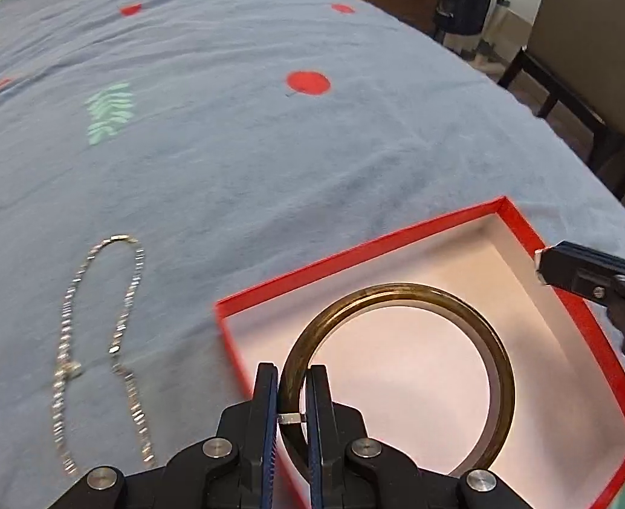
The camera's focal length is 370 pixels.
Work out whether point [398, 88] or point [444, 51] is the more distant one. Point [444, 51]
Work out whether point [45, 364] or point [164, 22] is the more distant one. Point [164, 22]
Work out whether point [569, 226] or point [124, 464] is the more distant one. Point [569, 226]
